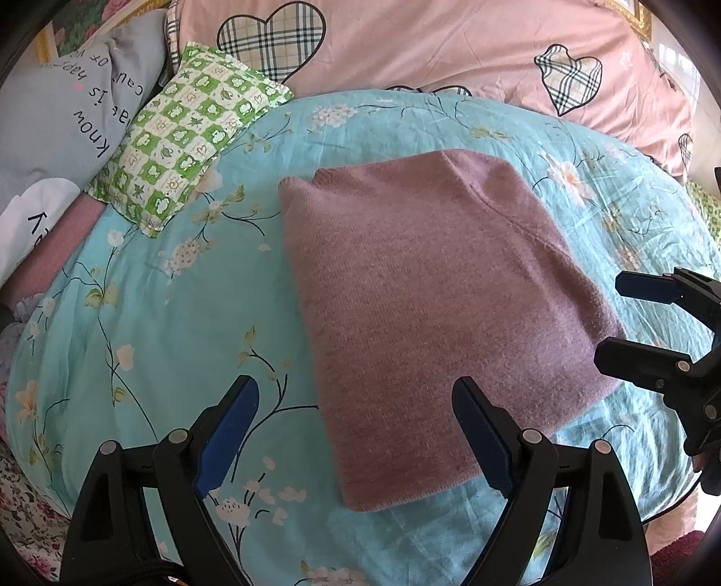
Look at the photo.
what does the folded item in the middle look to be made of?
It looks like a soft, fuzzy knit fabric.

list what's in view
A folded knit garment, a floral bed cover, a green and white checked pillow, a gray pillow with lettering, pink fabric with plaid hearts, and black gripper fingers.

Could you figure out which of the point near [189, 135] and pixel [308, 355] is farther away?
the point near [189, 135]

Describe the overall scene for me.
A folded mauve garment is lying on a bed with a turquoise floral cover. Pillows and a pink fabric with plaid hearts are at the far end. Black gripper fingers reach in from the bottom and right edges.

